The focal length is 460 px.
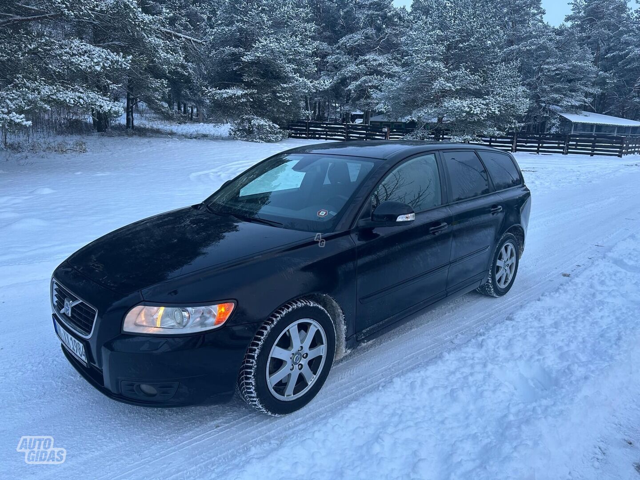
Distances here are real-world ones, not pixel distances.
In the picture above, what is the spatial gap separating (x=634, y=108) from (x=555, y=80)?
684 inches

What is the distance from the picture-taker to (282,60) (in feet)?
82.1

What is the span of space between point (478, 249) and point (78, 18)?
43.3 feet

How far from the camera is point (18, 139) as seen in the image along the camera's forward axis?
18250 millimetres

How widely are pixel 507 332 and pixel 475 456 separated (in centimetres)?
172

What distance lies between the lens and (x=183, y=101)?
34.5 m

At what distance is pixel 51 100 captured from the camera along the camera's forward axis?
1227cm

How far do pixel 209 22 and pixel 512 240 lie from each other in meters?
35.0

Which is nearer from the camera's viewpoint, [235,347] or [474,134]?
[235,347]

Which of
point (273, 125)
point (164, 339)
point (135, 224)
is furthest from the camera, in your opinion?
point (273, 125)

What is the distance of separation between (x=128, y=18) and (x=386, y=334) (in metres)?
13.9

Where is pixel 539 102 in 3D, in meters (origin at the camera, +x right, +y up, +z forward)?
(20.13, 12.66, 42.31)

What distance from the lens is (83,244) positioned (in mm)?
6066

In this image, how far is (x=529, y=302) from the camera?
4723 mm

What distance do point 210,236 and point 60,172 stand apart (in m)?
12.3

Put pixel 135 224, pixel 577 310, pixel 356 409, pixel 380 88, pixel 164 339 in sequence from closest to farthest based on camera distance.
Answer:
pixel 164 339
pixel 356 409
pixel 135 224
pixel 577 310
pixel 380 88

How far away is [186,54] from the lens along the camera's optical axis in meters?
20.7

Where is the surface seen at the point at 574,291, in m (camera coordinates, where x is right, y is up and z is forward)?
(2.70, -0.55, 4.89)

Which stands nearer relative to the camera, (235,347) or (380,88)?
(235,347)

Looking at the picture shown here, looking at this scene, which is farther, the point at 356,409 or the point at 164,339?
the point at 356,409

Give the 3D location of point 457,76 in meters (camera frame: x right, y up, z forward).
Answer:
(7.81, 9.30, 26.27)

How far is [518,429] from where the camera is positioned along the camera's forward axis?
2721 mm

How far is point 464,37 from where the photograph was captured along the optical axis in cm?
2633
